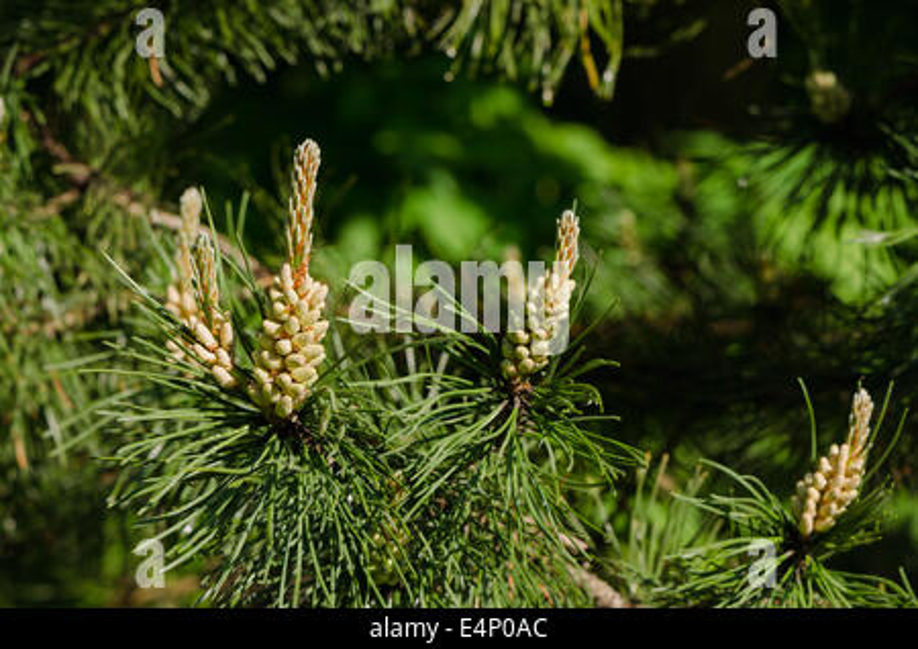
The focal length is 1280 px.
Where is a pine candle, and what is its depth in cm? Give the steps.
Location: (543, 307)
Edges: (517, 380), (576, 217)
Size in pixels = √((576 − 517)² + (380 − 217)²) = 173 px
Real size ≈ 5.2 cm
Distance from the camera = focal length × real size ÷ size in pixels = 1280 × 5.2 ÷ 173 = 38.5 cm
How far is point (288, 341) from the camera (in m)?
0.377
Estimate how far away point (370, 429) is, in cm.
40.4
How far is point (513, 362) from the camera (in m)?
0.395
